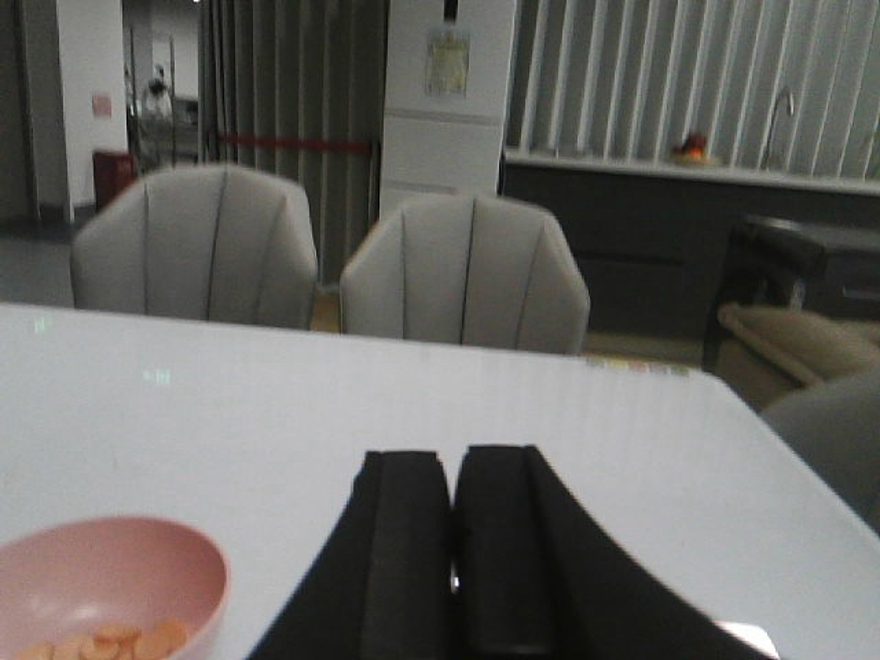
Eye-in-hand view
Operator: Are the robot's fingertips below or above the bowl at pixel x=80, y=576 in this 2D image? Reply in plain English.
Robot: The robot's fingertips appear above the bowl at pixel x=80, y=576 in the 2D image.
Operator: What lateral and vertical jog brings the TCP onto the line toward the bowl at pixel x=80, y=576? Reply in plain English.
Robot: Move 20.2 centimeters left and 19.9 centimeters down.
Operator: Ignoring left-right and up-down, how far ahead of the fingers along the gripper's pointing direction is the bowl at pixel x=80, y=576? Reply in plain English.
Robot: 20.5 centimeters ahead.
